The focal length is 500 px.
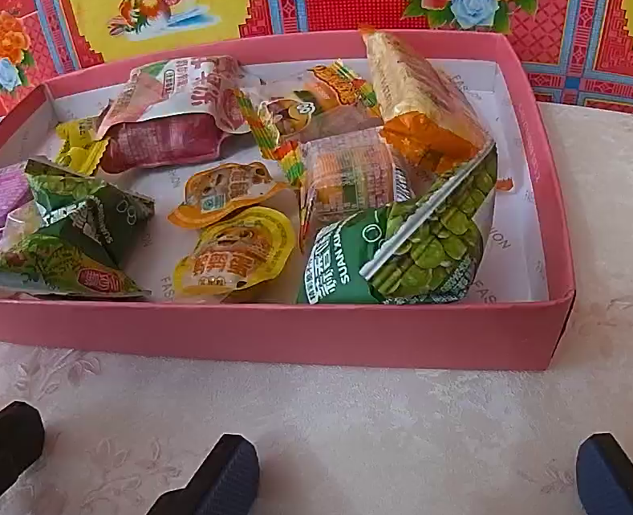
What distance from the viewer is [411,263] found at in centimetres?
10.2

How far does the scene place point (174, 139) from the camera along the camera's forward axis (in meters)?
0.205

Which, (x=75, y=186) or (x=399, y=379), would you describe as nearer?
(x=399, y=379)

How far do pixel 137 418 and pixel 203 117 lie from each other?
12.2cm

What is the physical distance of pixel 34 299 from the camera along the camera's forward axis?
0.436 feet

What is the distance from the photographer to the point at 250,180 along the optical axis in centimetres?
17.2

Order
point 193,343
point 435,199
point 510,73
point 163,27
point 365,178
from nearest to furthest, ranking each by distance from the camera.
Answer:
1. point 435,199
2. point 193,343
3. point 365,178
4. point 510,73
5. point 163,27

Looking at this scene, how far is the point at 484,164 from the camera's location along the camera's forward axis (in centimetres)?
12.2

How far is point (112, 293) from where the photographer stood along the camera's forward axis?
6.03 inches

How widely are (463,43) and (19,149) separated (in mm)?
256

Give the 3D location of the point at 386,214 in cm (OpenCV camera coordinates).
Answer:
(1.6, -1.0, 11.7)

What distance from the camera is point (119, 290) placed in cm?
15.6

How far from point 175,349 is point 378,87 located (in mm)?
128

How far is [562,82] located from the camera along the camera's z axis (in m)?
0.224

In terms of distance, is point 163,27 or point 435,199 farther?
point 163,27

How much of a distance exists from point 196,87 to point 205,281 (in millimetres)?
106

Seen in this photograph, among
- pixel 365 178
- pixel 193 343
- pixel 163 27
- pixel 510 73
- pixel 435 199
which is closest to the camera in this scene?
pixel 435 199

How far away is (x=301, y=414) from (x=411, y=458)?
0.032 meters

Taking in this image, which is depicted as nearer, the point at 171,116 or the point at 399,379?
the point at 399,379

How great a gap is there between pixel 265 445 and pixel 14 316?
0.095 m

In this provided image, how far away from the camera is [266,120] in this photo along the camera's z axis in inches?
7.77

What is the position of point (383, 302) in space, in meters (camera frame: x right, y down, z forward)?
(0.015, 0.010, 0.107)

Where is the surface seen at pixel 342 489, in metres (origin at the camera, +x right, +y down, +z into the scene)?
(0.005, 0.056, 0.111)
